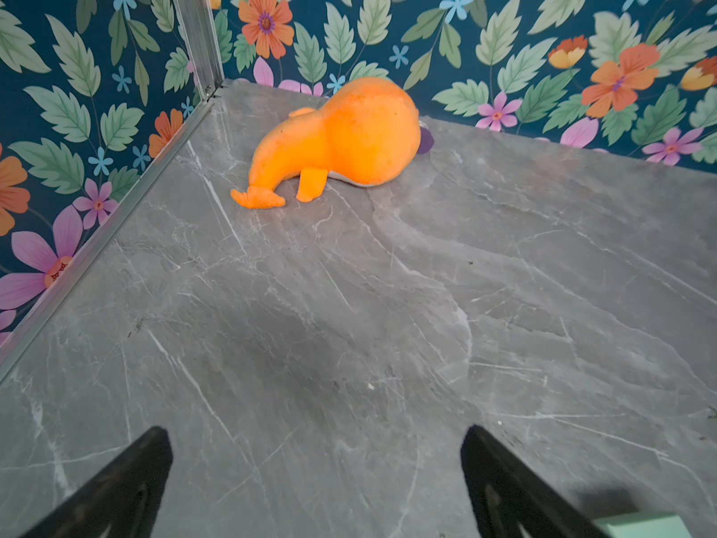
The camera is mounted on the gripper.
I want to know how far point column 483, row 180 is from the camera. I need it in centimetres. About 42.1 cm.
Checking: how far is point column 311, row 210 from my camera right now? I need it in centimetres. Point column 311, row 210 sits about 35.5 cm away.
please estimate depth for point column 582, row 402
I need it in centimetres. 28.3 cm, roughly.
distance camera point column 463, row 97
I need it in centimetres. I'd estimate 47.3 cm.
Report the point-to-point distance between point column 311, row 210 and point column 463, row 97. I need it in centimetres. It's about 29.8 cm.
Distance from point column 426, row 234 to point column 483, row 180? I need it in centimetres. I get 12.9 cm.
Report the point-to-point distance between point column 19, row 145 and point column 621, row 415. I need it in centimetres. About 58.7 cm.
